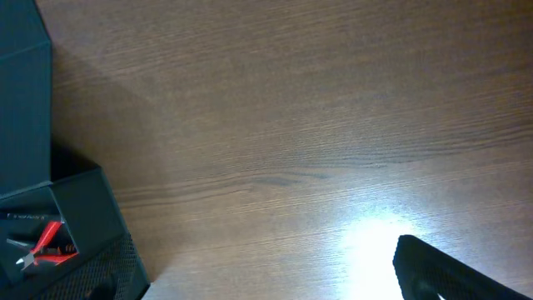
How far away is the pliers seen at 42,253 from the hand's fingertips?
The gap is 16.0 inches.
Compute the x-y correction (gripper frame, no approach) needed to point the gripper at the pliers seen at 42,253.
Move the gripper 11.7 inches to the left and 8.0 inches down.
